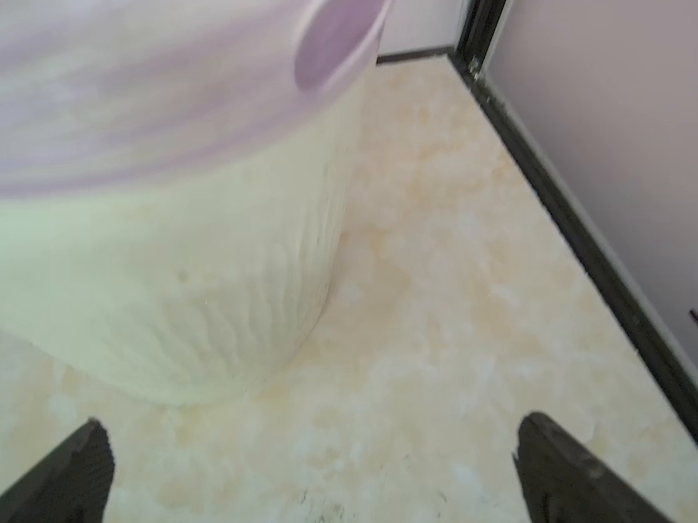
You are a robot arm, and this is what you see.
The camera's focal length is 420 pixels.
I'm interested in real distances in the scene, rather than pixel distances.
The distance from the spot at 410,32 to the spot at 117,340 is 521 millimeters.
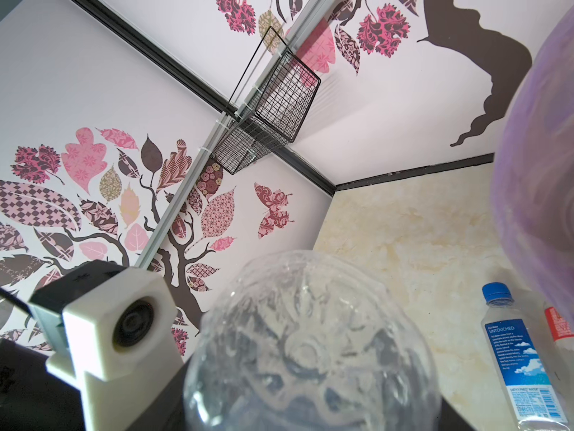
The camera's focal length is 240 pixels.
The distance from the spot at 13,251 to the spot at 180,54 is 583 millimeters.
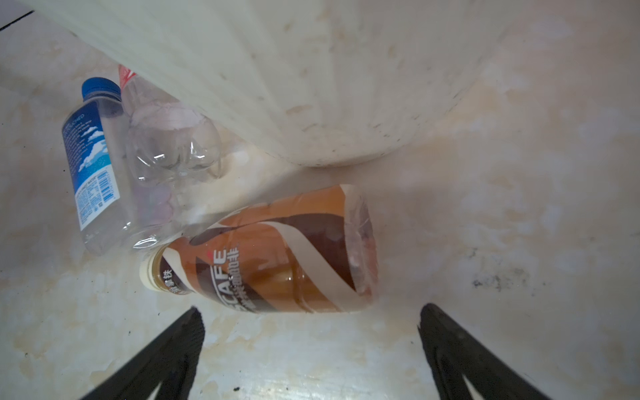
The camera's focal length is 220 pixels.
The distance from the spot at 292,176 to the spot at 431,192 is 96 millimeters.
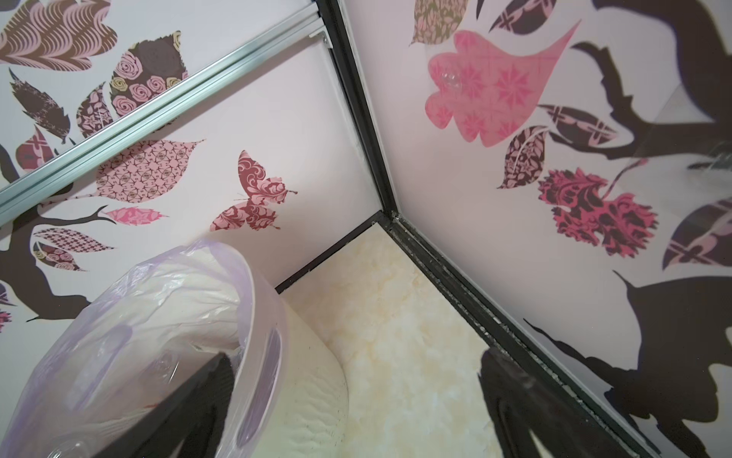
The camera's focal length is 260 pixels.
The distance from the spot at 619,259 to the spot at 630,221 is 43 millimeters.
